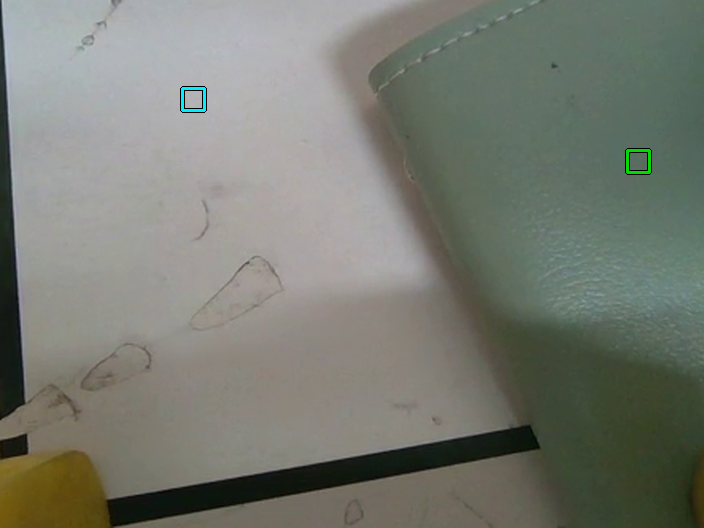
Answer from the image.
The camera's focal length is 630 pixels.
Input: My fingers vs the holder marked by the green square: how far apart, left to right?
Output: 3.9 centimeters to the right.
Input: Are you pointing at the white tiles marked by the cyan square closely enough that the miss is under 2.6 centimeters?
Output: No.
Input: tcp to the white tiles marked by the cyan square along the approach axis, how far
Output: 3.5 centimeters.
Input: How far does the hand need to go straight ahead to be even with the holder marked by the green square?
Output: 2.5 centimeters.
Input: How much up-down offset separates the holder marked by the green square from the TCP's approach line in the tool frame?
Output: 4.0 centimeters up.
